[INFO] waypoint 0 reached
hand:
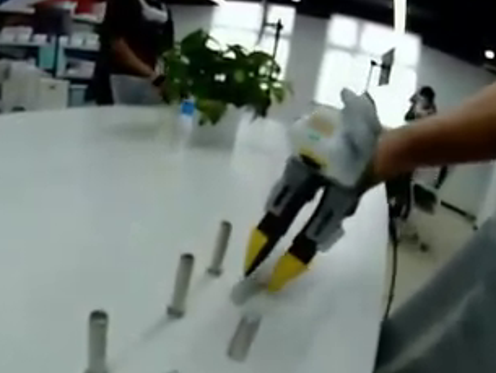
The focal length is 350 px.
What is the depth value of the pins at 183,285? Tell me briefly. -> It's 266mm away.
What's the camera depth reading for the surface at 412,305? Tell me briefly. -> Looks like 325mm.
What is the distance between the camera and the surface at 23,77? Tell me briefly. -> Looks like 2225mm.
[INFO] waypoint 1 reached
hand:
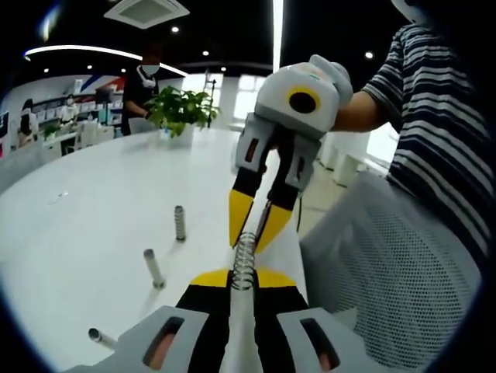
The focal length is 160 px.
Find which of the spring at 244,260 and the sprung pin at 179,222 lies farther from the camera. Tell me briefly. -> The sprung pin lies farther out.
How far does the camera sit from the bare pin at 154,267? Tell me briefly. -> Looks like 136mm.
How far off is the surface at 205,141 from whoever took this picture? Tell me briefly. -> Roughly 980mm from the viewpoint.
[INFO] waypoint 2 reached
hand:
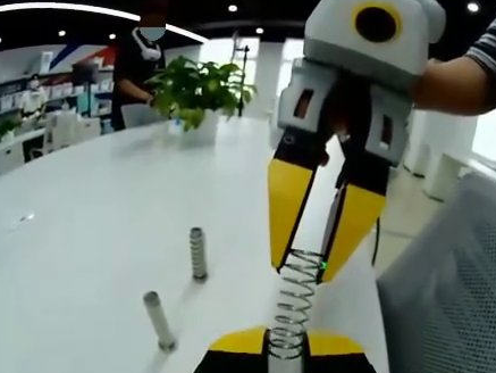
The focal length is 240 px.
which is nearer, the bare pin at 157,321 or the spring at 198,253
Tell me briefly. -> Closer: the bare pin
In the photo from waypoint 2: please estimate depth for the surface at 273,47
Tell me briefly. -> About 4216mm.
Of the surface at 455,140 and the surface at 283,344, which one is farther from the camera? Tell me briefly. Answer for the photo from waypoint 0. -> The surface at 455,140 is more distant.
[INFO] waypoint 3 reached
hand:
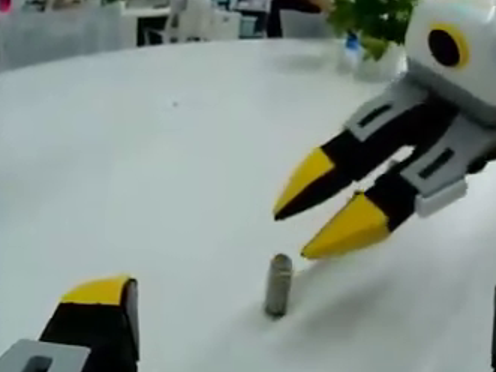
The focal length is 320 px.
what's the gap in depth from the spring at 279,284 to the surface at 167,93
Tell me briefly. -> Depth difference is 415mm.
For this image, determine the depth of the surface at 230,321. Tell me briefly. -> Its depth is about 219mm.
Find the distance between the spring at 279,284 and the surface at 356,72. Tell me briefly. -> Best guess: 835mm.
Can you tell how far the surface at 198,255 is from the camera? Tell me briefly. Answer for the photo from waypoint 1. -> Around 211mm.
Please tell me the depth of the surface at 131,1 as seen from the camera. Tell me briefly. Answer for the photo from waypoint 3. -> Approximately 2788mm.
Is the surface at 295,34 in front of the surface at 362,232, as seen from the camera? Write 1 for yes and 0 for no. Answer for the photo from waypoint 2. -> 0
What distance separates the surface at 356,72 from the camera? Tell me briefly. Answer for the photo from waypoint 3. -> About 872mm from the camera.
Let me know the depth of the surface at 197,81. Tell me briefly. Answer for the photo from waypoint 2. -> 768mm from the camera.
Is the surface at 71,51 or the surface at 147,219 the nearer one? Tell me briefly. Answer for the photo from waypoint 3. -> The surface at 147,219, it seems.
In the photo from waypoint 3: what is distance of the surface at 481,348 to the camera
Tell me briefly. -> It's roughly 175mm from the lens.
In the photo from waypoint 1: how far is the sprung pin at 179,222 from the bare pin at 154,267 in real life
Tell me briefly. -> Approximately 85mm.
